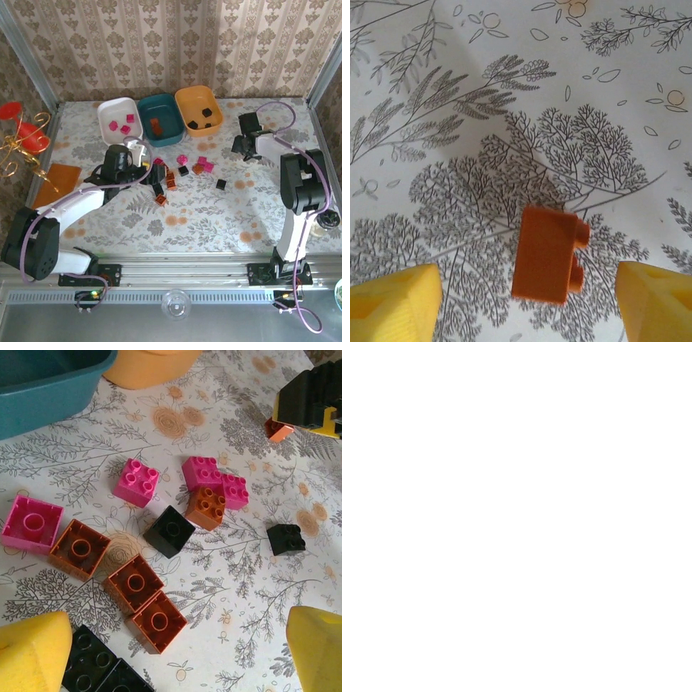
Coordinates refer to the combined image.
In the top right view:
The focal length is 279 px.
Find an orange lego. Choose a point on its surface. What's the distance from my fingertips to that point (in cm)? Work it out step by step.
Where the fingertips would meet: at (528, 276), depth: about 9.3 cm
Orange lego: at (544, 252), depth: about 9.5 cm
Ahead = object depth - fingertip depth = 9.5 - 9.3 = 0.2 cm
Right of the fingertips: about 0.5 cm
Down from the fingertips: about -0.8 cm
Distance = sqrt(ahead^2 + right^2 + down^2) = sqrt(0.2^2 + 0.5^2 + (-0.8)^2) = 1.0 cm
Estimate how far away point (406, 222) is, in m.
0.130
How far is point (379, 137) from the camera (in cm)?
13.3
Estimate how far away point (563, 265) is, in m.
0.095
